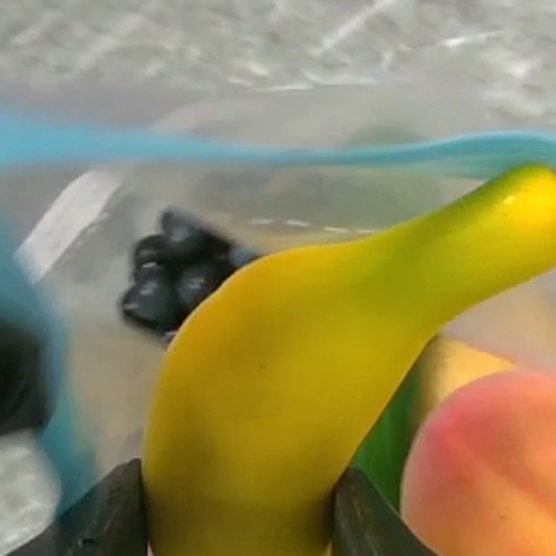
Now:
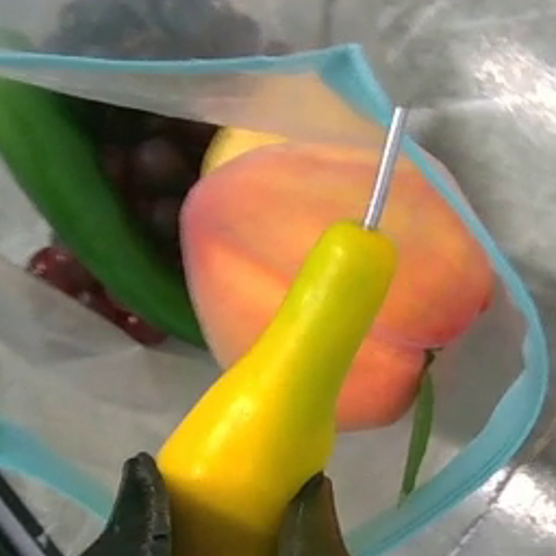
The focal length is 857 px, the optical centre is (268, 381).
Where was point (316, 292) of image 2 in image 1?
moved
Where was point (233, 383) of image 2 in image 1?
moved
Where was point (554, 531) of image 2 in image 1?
out of view
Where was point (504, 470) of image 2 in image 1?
out of view
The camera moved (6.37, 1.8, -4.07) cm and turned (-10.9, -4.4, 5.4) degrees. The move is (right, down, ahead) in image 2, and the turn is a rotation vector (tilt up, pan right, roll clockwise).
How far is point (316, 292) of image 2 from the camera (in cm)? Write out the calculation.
Match in image 1: it moved, so can't triangulate
Depth by eye ≈ 12.3 cm
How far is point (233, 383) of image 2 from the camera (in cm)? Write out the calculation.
Match in image 1: it moved, so can't triangulate
Depth by eye ≈ 12.7 cm
